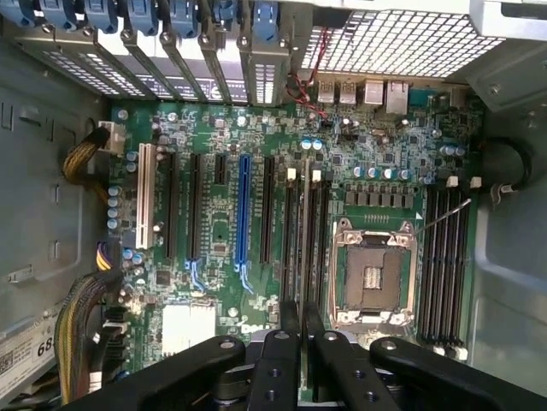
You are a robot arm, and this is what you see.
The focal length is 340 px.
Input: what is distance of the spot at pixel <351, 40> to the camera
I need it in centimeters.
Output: 19.3cm
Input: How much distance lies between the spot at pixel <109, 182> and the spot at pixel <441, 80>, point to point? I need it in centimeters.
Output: 28.1cm
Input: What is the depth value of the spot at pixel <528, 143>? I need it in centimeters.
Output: 24.5cm
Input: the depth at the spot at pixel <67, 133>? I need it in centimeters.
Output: 23.6cm
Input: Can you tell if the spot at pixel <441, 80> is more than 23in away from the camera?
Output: no
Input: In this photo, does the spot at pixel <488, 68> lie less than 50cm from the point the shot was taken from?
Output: yes
